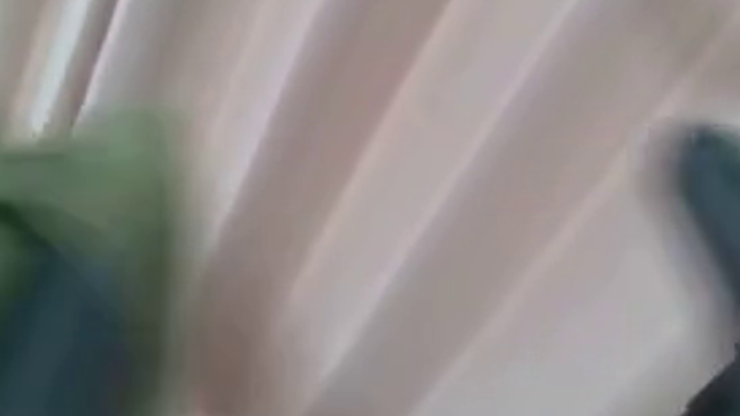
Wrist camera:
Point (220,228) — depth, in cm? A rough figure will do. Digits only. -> 88
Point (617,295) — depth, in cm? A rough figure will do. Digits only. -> 77
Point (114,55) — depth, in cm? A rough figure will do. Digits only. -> 83
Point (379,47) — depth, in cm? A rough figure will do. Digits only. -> 71
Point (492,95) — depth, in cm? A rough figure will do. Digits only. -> 75
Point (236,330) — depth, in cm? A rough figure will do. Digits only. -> 94
